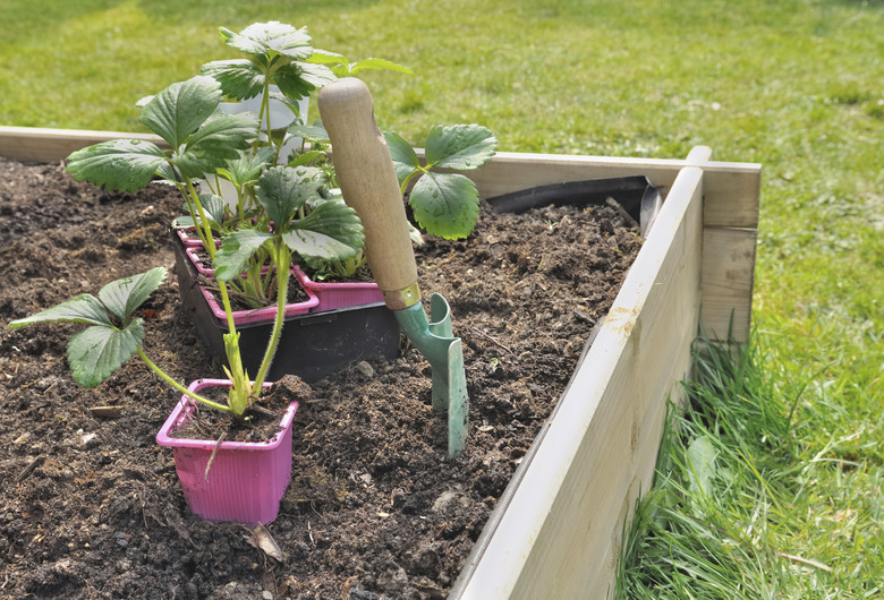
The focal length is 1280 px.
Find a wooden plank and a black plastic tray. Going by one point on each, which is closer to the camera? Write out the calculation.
Wooden plank: pixel (661, 172), depth ~ 114.5 cm
Black plastic tray: pixel (299, 332), depth ~ 88.5 cm
Comparison: 88.5 < 114.5
Answer: black plastic tray
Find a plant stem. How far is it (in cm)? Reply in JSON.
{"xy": [280, 307], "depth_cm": 78.3}
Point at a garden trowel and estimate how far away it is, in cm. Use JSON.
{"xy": [393, 243], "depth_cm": 79.1}
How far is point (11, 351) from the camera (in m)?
0.986
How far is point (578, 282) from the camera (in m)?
1.028
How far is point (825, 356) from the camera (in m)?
1.262
